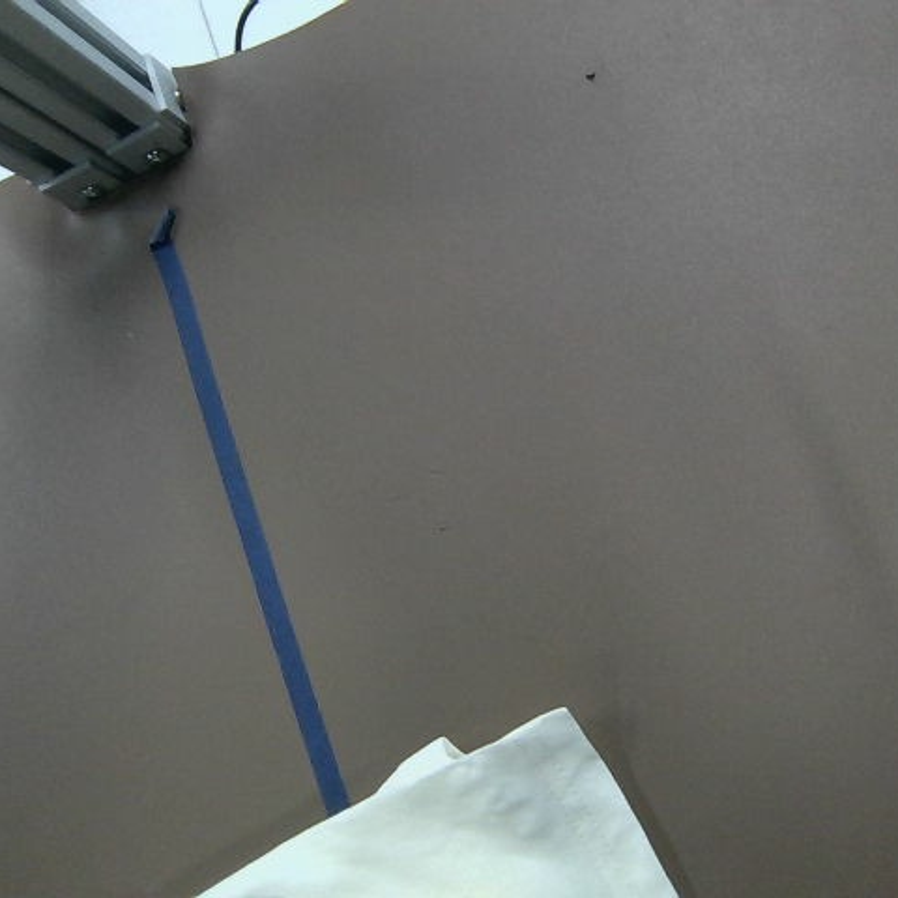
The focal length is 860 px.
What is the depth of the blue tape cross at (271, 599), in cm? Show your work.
Physical size ≈ 24.7 cm
Edges: (160, 222), (335, 812)
Apparent size = √((335 − 160)² + (812 − 222)²) = 615 px
Depth = focal length × physical size ÷ apparent size = 860 × 24.7 ÷ 615 = 34.5 cm
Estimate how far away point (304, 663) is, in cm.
33.1
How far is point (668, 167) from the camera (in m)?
0.312
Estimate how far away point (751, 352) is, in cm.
29.8
